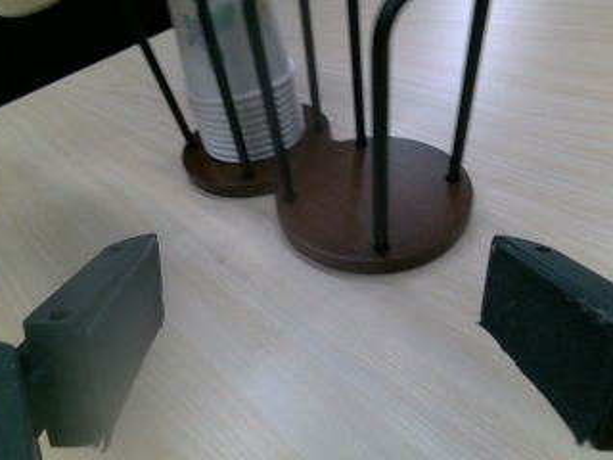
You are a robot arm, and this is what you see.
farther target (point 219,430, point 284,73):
point 284,73
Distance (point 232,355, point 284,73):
16.6 centimeters
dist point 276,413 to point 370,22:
42.6 centimeters
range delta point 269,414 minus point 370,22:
-29.4 centimeters
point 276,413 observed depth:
16.2 centimeters
